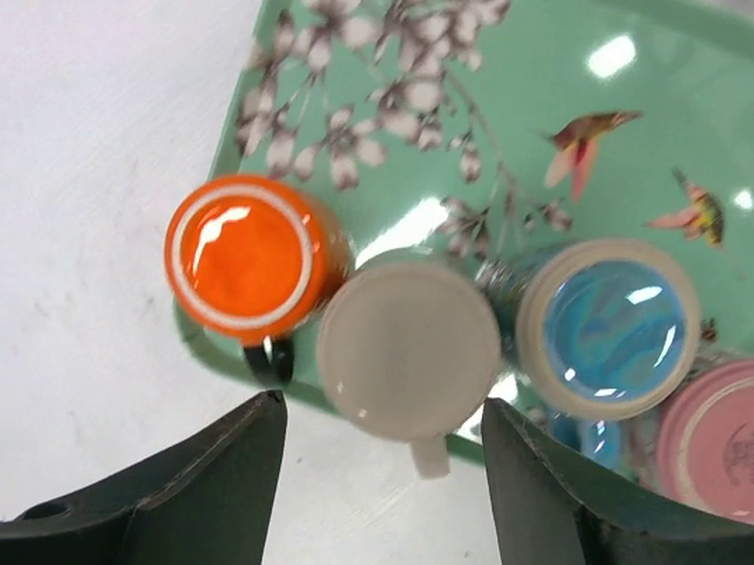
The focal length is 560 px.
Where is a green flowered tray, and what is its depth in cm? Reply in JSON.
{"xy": [488, 130], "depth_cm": 34.3}
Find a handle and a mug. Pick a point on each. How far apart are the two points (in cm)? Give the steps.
Handle: at (271, 359), depth ≈ 34.4 cm
Mug: at (255, 252), depth ≈ 27.2 cm
Gap across the image ≈ 5.5 cm
Depth gap = 34.4 - 27.2 = 7.2 cm
Distance = √(gap across the image² + depth gap²) = √(5.5² + 7.2²) = 9.1 cm
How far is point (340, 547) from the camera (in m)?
0.39
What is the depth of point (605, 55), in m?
0.34
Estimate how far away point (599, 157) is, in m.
0.34
